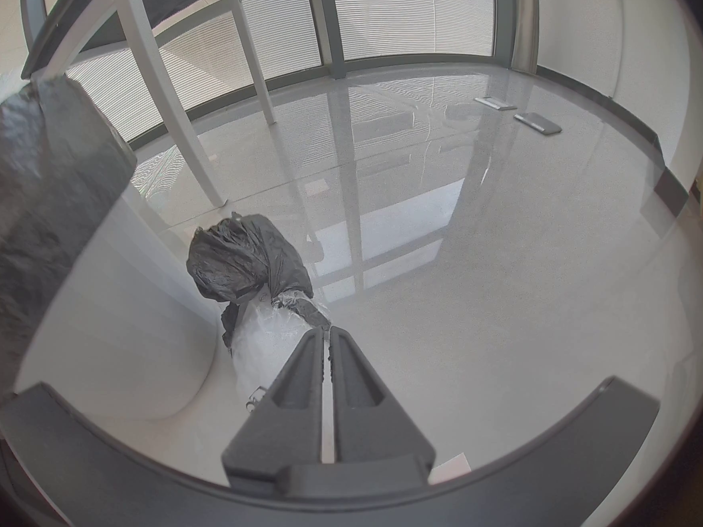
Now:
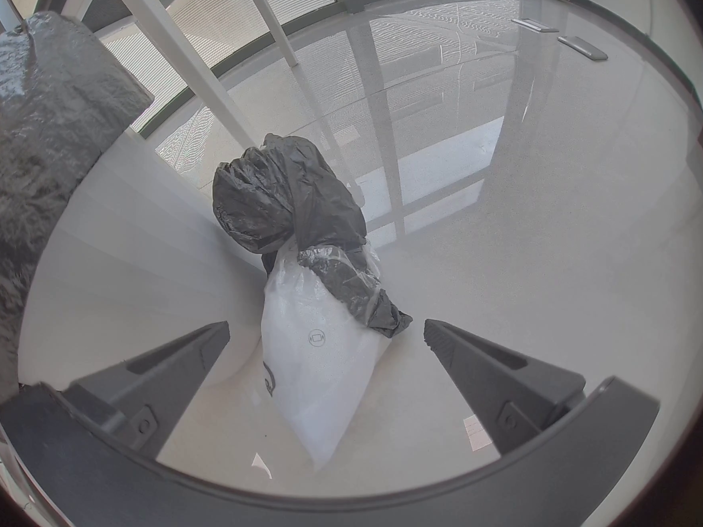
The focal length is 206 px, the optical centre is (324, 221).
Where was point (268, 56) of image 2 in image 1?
[249, 107]
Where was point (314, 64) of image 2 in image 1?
[290, 125]
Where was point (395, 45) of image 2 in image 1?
[367, 118]
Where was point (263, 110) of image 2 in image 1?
[237, 162]
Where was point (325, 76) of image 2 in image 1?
[299, 139]
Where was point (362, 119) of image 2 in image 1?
[324, 191]
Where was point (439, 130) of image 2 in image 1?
[390, 209]
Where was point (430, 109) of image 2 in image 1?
[385, 188]
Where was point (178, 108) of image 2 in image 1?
[158, 137]
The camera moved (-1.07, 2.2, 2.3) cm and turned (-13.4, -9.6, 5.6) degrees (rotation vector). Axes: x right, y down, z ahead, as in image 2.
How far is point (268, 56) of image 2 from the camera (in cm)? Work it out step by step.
Same point in image 1: (249, 107)
Lens distortion: too large to triangulate
Estimated depth ≈ 67.4 cm
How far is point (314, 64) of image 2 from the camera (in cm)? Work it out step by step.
Same point in image 1: (290, 125)
Lens distortion: too large to triangulate
Estimated depth ≈ 45.0 cm
